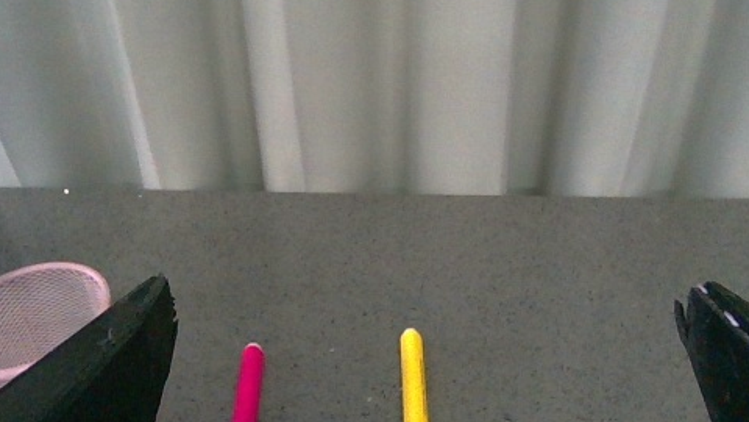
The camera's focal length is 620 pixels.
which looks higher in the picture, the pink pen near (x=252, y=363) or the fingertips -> The fingertips
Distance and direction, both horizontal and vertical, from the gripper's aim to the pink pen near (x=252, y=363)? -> Left 0.092 m, down 0.280 m
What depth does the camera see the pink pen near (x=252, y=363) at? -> 0.445 m
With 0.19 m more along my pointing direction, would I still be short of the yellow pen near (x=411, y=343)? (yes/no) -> Yes
